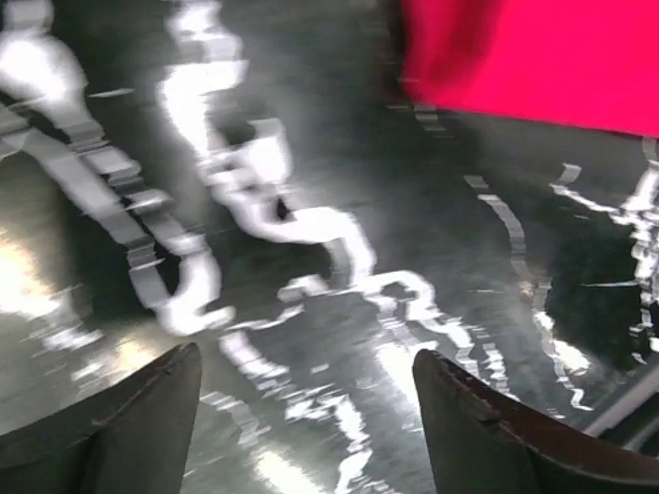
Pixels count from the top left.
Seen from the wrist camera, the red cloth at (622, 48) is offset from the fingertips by 86 mm to the right.
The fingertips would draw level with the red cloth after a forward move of 61 mm.
